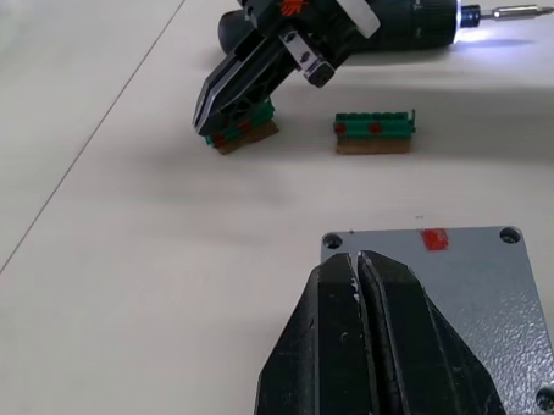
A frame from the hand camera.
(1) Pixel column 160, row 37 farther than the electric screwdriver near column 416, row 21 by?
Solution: approximately 0.100 meters
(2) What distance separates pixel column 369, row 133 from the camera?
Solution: approximately 0.292 meters
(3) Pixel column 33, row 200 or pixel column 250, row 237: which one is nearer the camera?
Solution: pixel column 250, row 237
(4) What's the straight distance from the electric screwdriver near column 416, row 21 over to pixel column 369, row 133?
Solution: approximately 0.098 meters
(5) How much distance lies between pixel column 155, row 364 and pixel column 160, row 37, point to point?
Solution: approximately 0.300 meters
